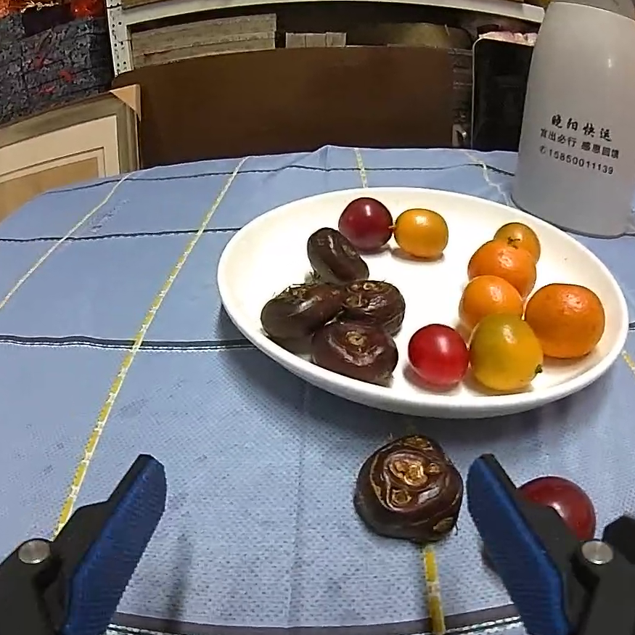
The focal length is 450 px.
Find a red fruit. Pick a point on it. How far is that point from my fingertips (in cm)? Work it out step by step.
Where the fingertips would meet: pixel (314, 461), depth ≈ 13.1 cm
Red fruit: pixel (367, 222), depth ≈ 31.2 cm
Forward = object depth − fingertip depth = 31.2 − 13.1 = 18.1 cm
Right of the fingertips ≈ 3.8 cm
Down from the fingertips ≈ -12.3 cm
Straight-line distance = √(forward² + right² + down²) = √(18.1² + 3.8² + (-12.3)²) = 22.2 cm
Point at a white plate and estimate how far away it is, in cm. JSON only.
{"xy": [263, 258], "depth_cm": 29.8}
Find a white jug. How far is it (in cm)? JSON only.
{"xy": [585, 111], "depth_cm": 31.6}
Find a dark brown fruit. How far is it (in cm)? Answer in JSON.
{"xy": [408, 494], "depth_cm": 15.6}
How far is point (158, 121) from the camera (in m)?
1.01
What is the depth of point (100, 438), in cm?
20.5
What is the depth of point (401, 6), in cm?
94.0
